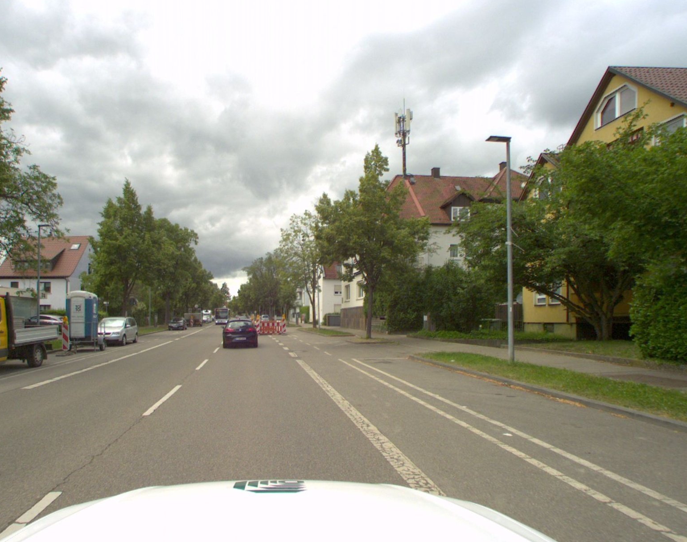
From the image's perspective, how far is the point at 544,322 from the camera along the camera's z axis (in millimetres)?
26258

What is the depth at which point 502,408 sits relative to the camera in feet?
24.4

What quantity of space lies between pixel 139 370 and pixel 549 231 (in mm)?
14868

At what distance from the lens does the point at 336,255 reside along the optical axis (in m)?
26.2

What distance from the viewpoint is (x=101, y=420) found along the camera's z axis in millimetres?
5646

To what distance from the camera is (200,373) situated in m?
11.0

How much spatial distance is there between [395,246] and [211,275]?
5560 centimetres

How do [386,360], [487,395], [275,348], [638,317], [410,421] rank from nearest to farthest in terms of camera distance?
[410,421] → [487,395] → [638,317] → [386,360] → [275,348]

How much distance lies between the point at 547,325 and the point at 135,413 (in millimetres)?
24465

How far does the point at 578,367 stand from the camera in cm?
1196

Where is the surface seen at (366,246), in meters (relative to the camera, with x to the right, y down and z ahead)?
(0.93, -1.20, 22.94)

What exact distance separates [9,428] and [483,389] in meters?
8.45

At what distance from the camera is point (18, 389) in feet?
27.1

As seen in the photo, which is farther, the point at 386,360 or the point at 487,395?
the point at 386,360

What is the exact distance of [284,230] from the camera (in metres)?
42.8

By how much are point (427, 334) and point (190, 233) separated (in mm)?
41379

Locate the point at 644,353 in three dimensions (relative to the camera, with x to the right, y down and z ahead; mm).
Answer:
(7259, 2109, 12193)

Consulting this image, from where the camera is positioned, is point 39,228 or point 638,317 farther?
point 39,228

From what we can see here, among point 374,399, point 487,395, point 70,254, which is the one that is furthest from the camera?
point 70,254

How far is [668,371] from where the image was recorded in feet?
37.0

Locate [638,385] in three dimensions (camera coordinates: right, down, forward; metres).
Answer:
(5.41, 2.19, 9.17)

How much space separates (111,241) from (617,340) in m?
29.3

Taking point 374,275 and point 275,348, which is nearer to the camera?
point 275,348
